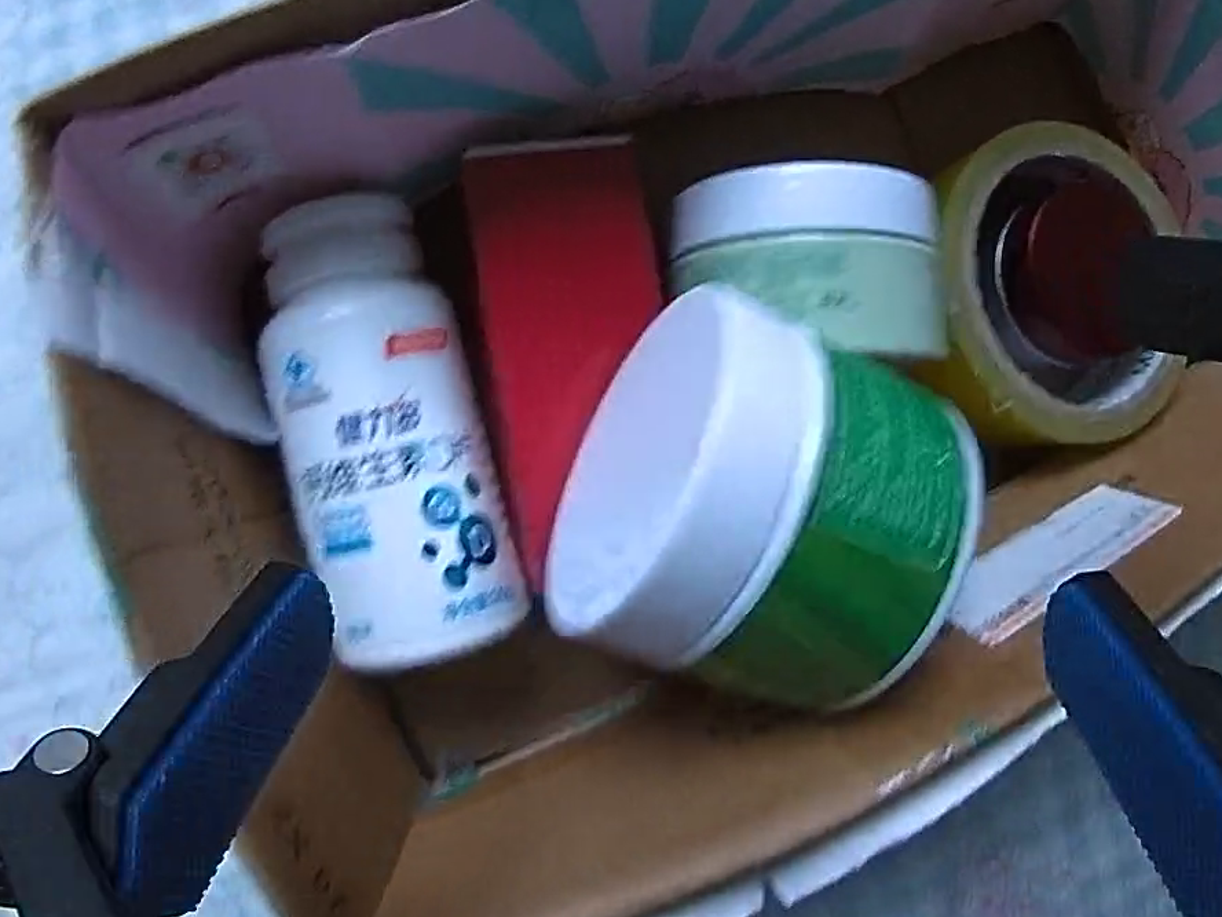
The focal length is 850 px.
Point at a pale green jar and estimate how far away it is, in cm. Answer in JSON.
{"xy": [809, 260], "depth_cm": 17.8}
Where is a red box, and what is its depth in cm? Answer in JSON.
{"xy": [560, 331], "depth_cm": 18.5}
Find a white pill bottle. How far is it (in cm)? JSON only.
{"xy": [381, 439], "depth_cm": 16.7}
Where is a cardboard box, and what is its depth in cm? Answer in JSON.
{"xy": [552, 883], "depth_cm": 12.8}
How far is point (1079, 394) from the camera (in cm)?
21.7
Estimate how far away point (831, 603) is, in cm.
14.0
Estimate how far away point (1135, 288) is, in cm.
11.9
